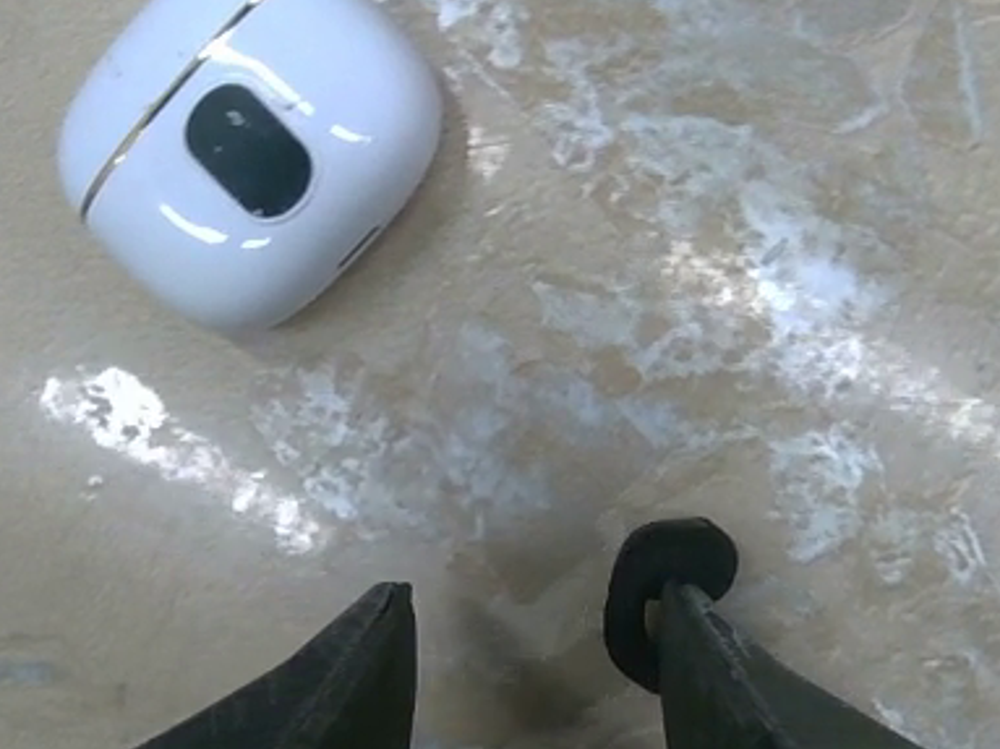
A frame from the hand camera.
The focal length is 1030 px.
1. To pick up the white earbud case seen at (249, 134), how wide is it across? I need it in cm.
5.1 cm.
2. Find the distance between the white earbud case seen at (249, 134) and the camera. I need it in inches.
5.5 in.
